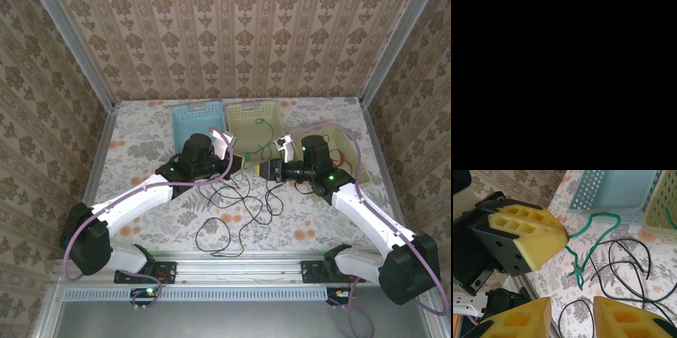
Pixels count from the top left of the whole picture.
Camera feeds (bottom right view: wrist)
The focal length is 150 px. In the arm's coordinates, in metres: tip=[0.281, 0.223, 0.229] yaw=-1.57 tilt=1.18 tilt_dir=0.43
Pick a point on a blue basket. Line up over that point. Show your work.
Blue basket: at (592, 192)
Going straight down, the gripper lands at: (670, 322)
Gap right in the image: about -0.077 m
Gap up in the image: about 0.341 m
Image right, in the arm's axes = (cos(yaw), sin(yaw)) = (cos(-1.57), sin(-1.57)) = (0.001, -1.000)
Image up, in the arm's axes = (-sin(yaw), cos(yaw)) = (1.000, 0.001)
Move = gap right * image right + gap up * image up = -0.077 * (0.001, -1.000) + 0.341 * (1.000, 0.001) = (0.341, 0.077) m
Target = tip + move = (0.281, 0.223) + (0.341, 0.077) = (0.622, 0.300) m
Length of the move = sqrt(0.341^2 + 0.077^2) = 0.350 m
Lined up already (within 0.02 m)? 0.350 >= 0.02, so no
